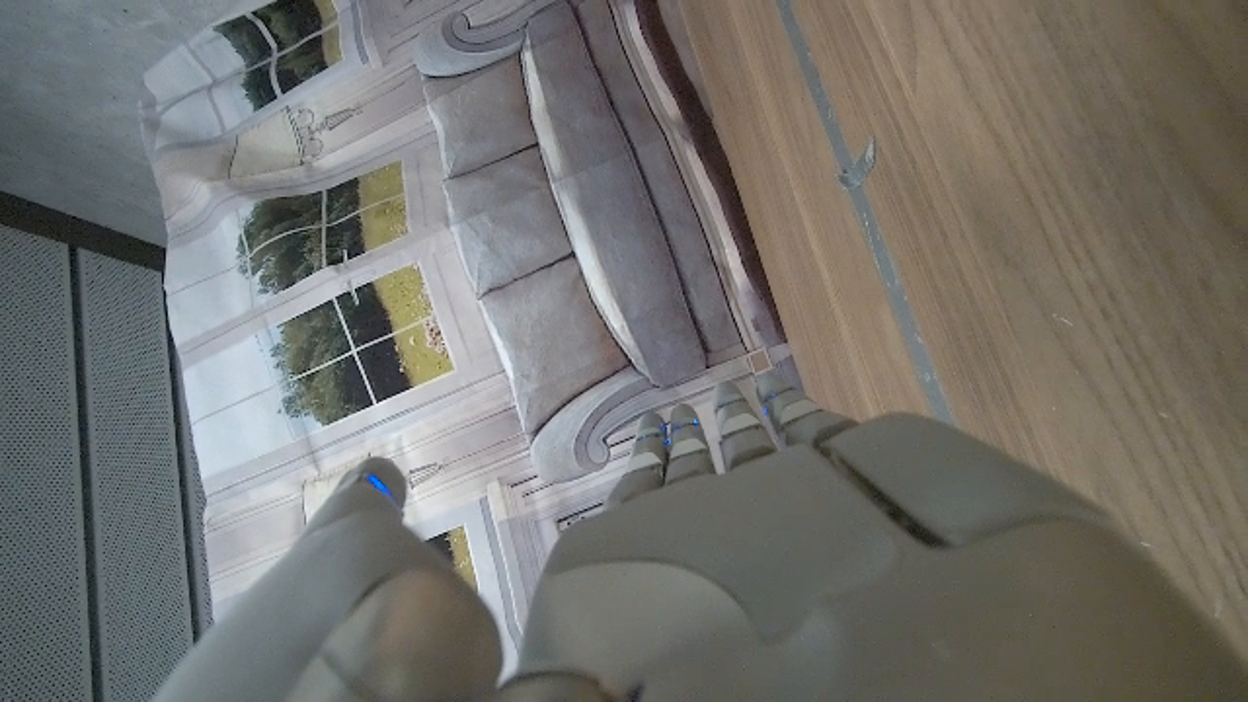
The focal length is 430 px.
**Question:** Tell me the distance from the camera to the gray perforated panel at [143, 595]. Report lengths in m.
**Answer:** approx. 1.082 meters

